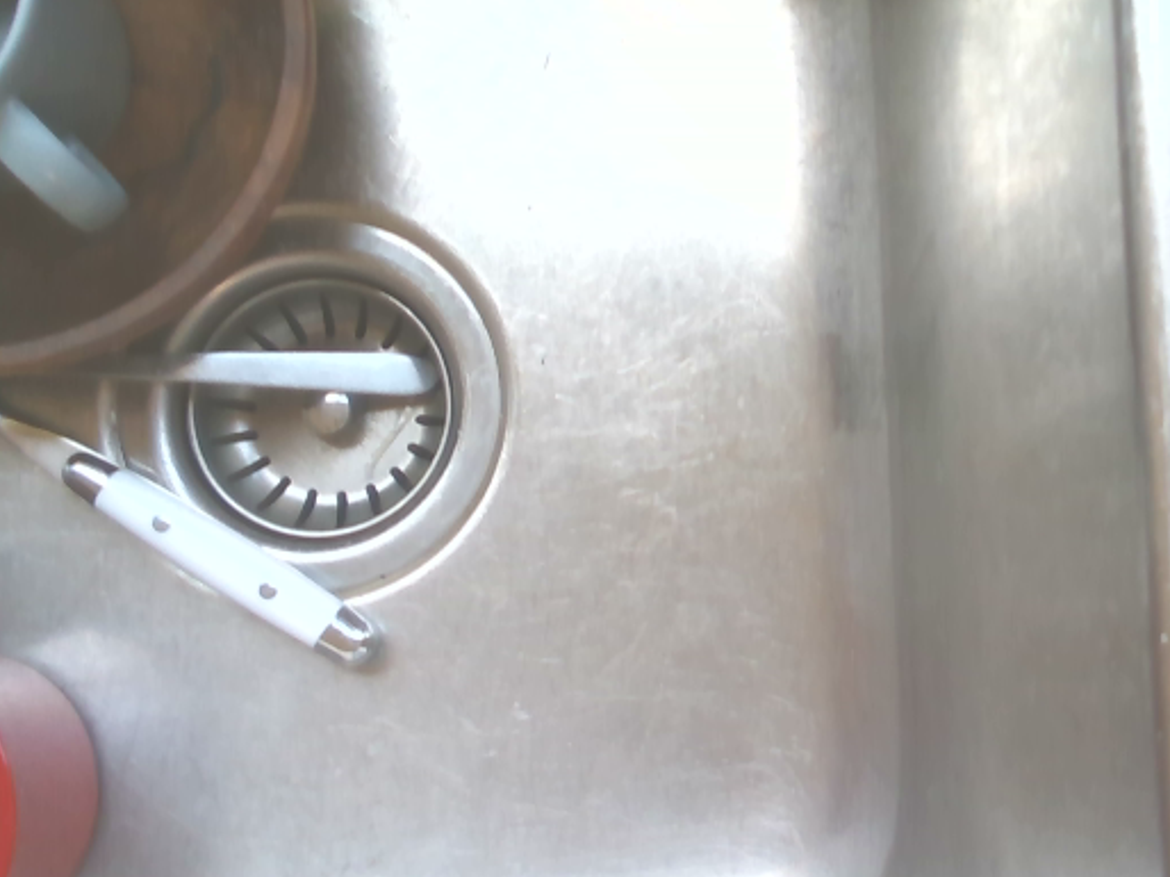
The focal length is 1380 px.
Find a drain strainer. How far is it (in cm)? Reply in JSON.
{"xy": [326, 465], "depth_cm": 38.3}
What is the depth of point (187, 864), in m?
0.368
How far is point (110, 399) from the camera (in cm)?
38.0
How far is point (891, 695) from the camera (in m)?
0.362
